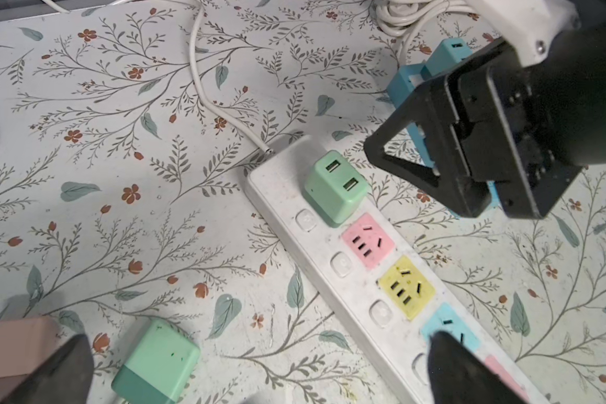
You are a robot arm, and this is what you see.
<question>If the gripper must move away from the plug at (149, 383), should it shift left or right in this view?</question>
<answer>Right</answer>
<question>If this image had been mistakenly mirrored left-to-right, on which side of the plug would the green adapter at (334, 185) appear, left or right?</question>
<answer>Left</answer>
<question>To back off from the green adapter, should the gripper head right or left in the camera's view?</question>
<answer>Left</answer>
